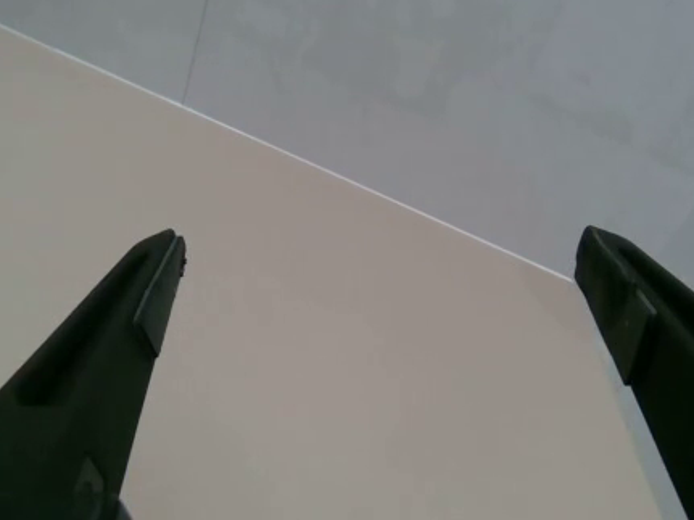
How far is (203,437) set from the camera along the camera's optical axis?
0.32 m

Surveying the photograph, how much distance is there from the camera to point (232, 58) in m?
0.72

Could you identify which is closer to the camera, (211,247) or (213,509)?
(213,509)

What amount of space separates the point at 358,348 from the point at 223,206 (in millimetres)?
188

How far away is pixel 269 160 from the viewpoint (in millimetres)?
581

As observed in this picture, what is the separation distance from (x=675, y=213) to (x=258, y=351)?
60.9 cm

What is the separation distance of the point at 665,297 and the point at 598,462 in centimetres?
38.4

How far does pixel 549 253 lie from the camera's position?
755mm

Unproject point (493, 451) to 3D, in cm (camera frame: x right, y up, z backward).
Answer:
(10.8, -14.2, -38.6)

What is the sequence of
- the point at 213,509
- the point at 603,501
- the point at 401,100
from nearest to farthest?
the point at 213,509 → the point at 603,501 → the point at 401,100

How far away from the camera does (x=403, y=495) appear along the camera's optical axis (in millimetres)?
335

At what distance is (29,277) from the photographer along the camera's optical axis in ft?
1.16

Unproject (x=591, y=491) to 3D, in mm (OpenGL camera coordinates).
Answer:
(184, -175, -391)

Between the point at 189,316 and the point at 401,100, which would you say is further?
the point at 401,100

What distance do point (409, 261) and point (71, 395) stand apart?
46.8 centimetres

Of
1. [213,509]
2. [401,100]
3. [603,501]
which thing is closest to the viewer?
[213,509]

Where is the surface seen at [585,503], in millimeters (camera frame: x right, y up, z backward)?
(174, -178, -381)

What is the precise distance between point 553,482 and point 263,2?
63.3 cm

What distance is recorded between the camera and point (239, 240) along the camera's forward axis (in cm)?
46.1

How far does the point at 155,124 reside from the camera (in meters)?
0.56

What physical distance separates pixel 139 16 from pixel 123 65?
0.236 feet

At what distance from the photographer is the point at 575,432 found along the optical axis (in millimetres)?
432

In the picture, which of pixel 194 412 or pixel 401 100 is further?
pixel 401 100
